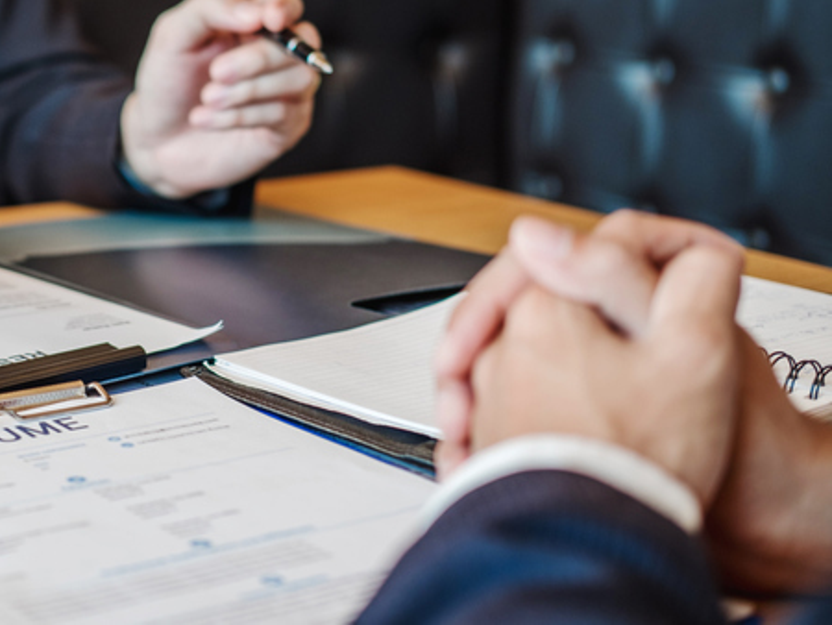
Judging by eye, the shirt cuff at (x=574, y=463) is 59.5 cm from the camera.
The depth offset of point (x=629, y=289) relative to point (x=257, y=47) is -42.8 cm.
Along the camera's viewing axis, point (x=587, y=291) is 63.3 cm out.
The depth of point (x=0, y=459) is 71.2 cm.
